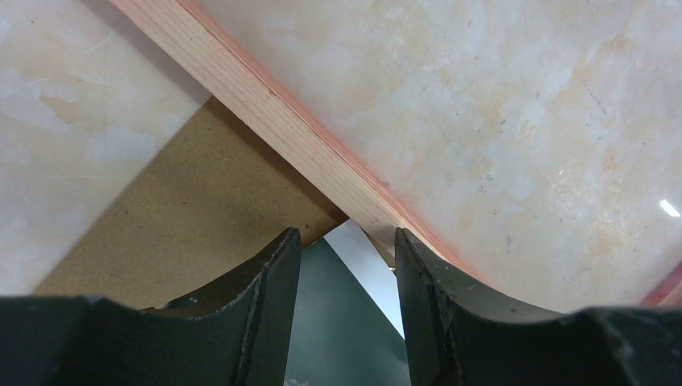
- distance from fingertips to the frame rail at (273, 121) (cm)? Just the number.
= 5.7
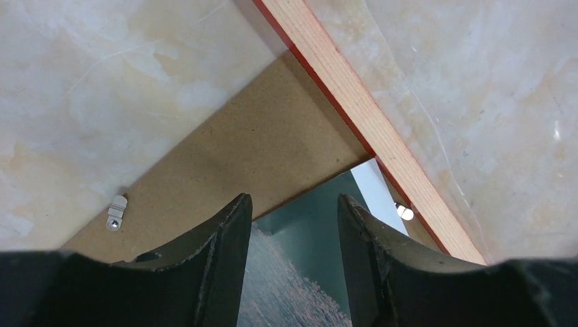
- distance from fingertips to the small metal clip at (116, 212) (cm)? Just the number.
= 10.2
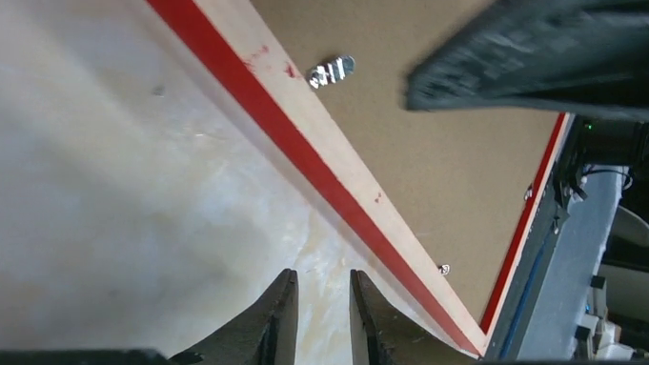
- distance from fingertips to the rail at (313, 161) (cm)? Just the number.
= 5.0
